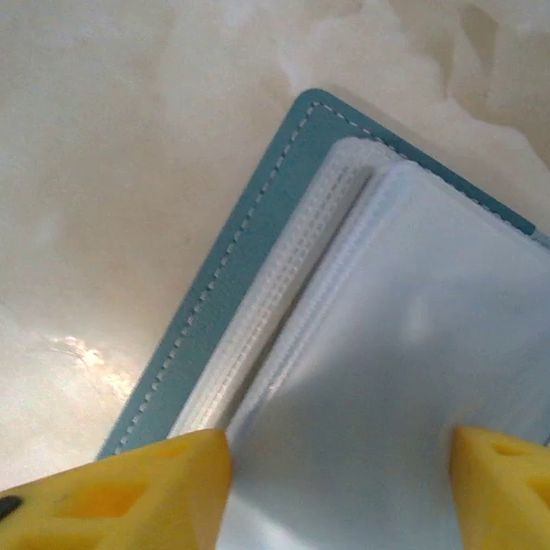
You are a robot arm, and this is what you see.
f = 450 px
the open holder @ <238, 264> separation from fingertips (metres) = 0.05
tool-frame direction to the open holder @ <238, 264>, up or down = up
